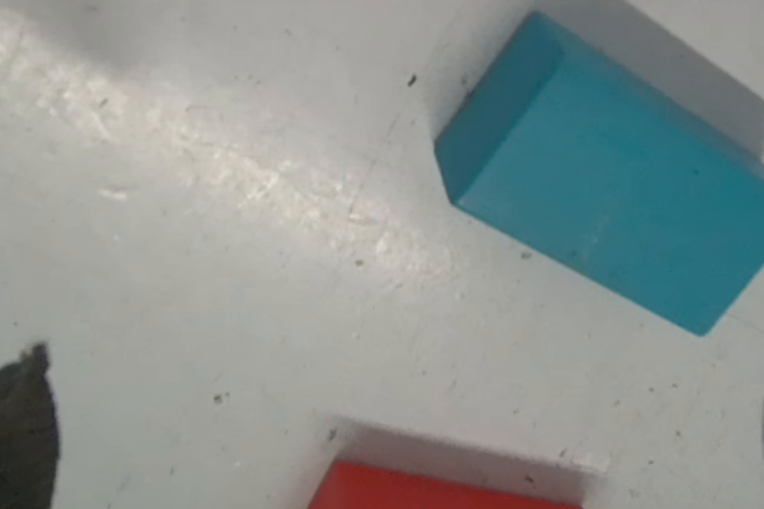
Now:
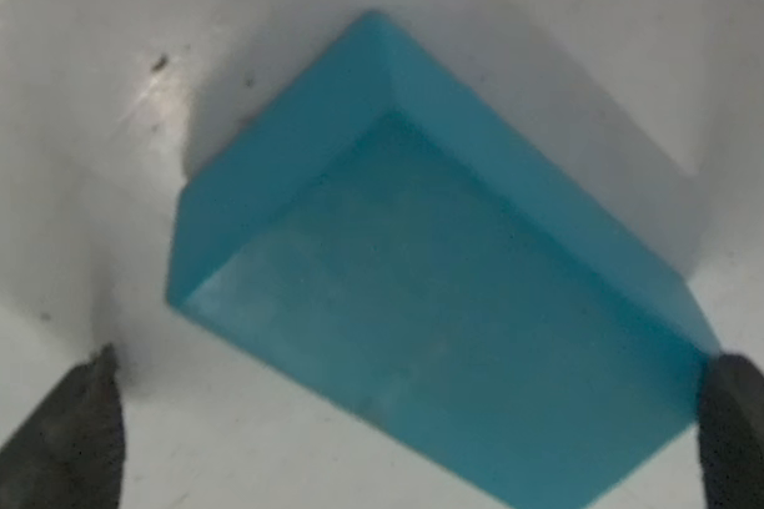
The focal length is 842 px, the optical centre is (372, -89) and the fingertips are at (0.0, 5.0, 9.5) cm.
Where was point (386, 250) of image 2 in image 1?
[568, 151]
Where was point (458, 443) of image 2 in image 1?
[629, 279]
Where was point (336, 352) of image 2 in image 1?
[554, 221]
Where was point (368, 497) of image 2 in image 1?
[579, 358]
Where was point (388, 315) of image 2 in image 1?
[575, 194]
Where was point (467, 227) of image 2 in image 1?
[613, 129]
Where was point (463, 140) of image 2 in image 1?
[602, 78]
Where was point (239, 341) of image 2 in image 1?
[495, 224]
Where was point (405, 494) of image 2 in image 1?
[604, 349]
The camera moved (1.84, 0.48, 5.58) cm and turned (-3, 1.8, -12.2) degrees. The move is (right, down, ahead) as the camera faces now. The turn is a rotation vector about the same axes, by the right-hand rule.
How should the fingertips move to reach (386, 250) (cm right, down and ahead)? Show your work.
Match in image 1: (568, 151)
Lens distortion: small
With the camera's turn undone = (568, 151) rotated by (3, -1.8, 12.2) degrees = (489, 135)
Shift in y = 135 - 250 = -115 px
Pixels from centre = 135 - (-89) = 224 px
Depth = (focal length · move down - pixels from centre · move ahead) / shift = (842 · 0.48 - 224 · 5.58) / (-115) = (404.16 - 1249.92) / (-115) = -845.76 / (-115) = 7.4 cm
Right of the camera ≈ 0.1 cm
Down from the camera ≈ 2.8 cm
Offset = (right, down, depth) - fingertips = (0.1, 2.8, 7.4) - (0.0, 5.0, 9.5) = (0.1, -2.2, -2.1) cm
Would closing now pinch that exact spot? no
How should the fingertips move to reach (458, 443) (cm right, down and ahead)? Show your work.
Match in image 1: (629, 279)
Lens distortion: small
With the camera's turn undone = (629, 279) rotated by (3, -1.8, 12.2) degrees = (519, 267)
Shift in y = 267 - 443 = -176 px
Pixels from centre = 267 - (-89) = 356 px
Depth = (focal length · move down - pixels from centre · move ahead) / shift = (842 · 0.48 - 356 · 5.58) / (-176) = (404.16 - 1986.48) / (-176) = -1582.32 / (-176) = 9.0 cm
Right of the camera ≈ 0.9 cm
Down from the camera ≈ 5.3 cm
Offset = (right, down, depth) - fingertips = (0.9, 5.3, 9.0) - (0.0, 5.0, 9.5) = (0.9, 0.3, -0.5) cm
Would closing now pinch that exact spot? yes
